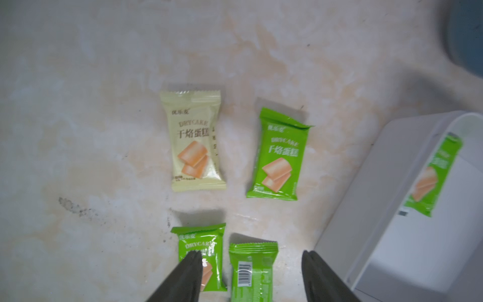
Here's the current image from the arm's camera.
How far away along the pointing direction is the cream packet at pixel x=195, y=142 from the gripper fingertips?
0.084 meters.

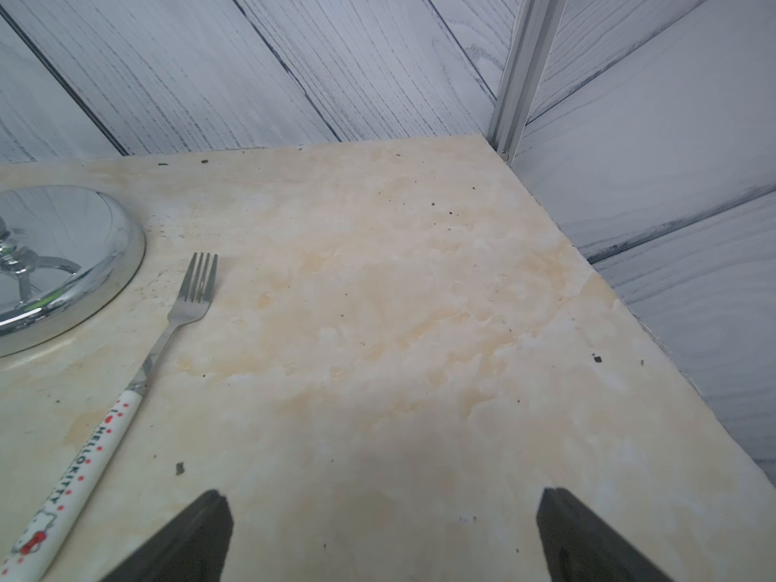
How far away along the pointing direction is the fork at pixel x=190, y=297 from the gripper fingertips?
0.130 meters.

